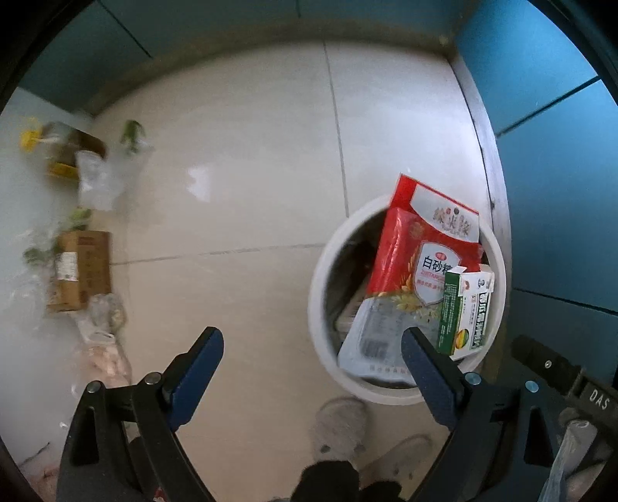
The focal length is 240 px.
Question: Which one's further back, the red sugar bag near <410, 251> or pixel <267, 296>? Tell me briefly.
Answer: The farther one is pixel <267, 296>.

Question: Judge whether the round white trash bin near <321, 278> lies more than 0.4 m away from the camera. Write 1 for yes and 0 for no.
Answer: 0

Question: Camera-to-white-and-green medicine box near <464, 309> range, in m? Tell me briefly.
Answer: 0.196 m, roughly.

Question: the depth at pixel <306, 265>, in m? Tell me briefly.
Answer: Approximately 0.483 m.

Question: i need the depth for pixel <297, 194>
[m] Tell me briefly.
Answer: I'd say 0.477 m.

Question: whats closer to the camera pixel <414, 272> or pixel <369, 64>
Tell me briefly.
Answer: That would be pixel <414, 272>.

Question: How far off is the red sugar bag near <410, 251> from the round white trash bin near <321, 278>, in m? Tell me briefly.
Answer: I get 0.090 m.

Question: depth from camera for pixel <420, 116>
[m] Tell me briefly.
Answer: 0.452 m or so.

